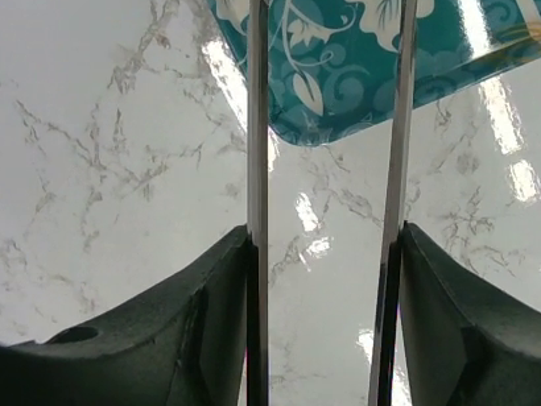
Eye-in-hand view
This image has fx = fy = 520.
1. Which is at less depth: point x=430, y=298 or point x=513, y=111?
point x=430, y=298
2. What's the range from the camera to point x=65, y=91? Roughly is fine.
284 millimeters
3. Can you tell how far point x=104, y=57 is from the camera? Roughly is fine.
275 millimeters
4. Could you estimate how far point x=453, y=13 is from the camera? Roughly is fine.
246 millimeters
